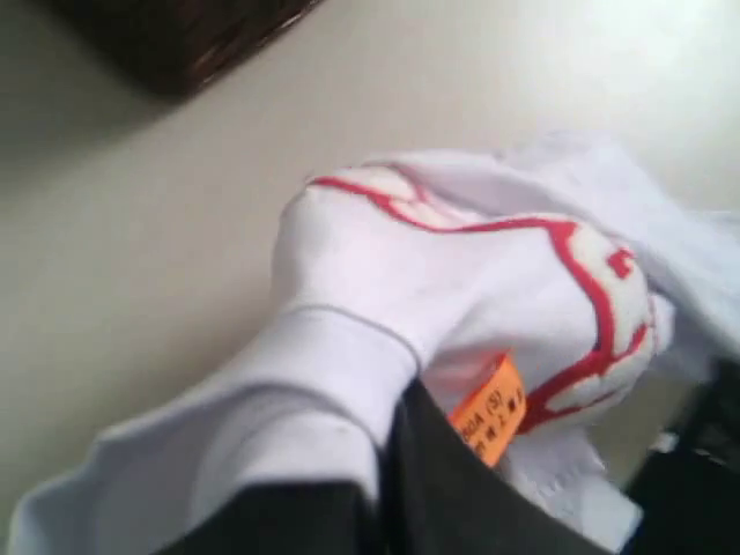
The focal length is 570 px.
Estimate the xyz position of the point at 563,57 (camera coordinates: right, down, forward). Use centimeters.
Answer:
(16.8, -16.7, 49.2)

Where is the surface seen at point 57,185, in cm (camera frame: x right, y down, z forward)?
(-20.1, -4.3, 37.1)

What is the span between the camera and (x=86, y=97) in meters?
0.391

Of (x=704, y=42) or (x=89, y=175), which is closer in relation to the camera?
(x=89, y=175)

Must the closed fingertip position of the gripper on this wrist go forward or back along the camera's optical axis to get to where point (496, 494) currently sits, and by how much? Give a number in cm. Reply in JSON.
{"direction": "back", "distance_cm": 4.9}

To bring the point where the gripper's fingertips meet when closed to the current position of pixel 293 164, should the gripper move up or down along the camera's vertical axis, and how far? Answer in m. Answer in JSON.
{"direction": "up", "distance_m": 0.095}

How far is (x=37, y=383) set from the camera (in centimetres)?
34.0

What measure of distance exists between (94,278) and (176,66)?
156 mm

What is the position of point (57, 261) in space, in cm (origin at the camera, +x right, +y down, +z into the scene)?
(-19.4, 0.6, 35.9)

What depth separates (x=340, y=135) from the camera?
42.5 cm

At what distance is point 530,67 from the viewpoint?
481 mm

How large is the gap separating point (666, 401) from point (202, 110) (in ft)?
1.325

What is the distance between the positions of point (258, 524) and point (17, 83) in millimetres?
414

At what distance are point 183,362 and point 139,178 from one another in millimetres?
127

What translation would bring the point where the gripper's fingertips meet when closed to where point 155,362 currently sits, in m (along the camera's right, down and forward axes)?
(-0.134, 0.037, 0.236)

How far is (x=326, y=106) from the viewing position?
16.89 inches

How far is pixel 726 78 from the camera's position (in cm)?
52.4

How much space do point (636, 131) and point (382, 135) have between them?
0.733 feet

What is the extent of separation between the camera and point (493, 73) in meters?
0.471

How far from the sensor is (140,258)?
14.56 inches

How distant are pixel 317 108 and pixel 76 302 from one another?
0.694 feet

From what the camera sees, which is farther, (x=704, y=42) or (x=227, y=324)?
(x=704, y=42)

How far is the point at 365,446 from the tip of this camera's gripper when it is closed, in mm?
35

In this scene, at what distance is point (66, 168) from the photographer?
0.375 metres
